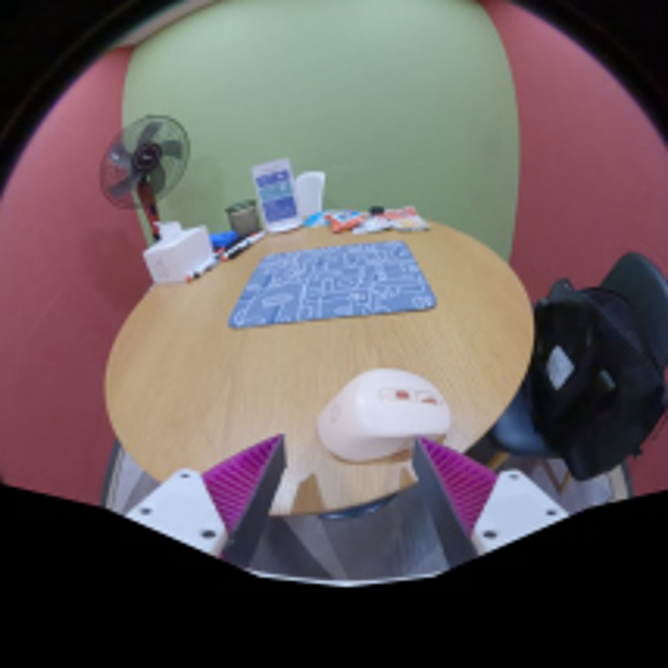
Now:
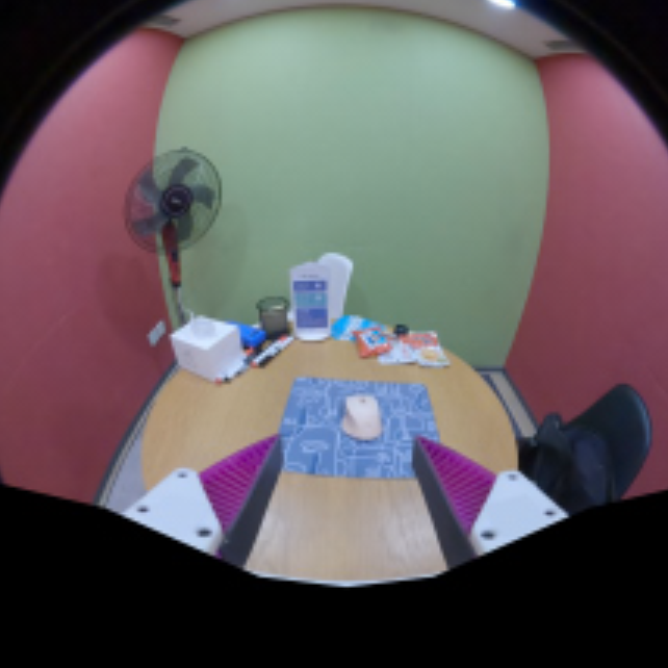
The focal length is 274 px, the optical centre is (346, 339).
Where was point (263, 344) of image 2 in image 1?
[235, 243]
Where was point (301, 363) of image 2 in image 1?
[271, 247]
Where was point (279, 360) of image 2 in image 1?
[250, 251]
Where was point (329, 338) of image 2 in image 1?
[301, 227]
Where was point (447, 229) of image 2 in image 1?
[420, 137]
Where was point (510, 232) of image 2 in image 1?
[486, 136]
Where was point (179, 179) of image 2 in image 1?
[147, 139]
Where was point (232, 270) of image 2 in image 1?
[213, 215]
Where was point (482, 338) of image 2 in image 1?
hidden
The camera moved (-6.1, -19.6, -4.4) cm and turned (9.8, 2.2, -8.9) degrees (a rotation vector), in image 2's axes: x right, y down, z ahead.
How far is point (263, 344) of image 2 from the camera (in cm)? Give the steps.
Match in image 1: (235, 243)
Lens distortion: too large to triangulate
Depth ≈ 71.9 cm
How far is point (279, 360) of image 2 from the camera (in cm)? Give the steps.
Match in image 1: (250, 251)
Lens distortion: too large to triangulate
Depth ≈ 67.3 cm
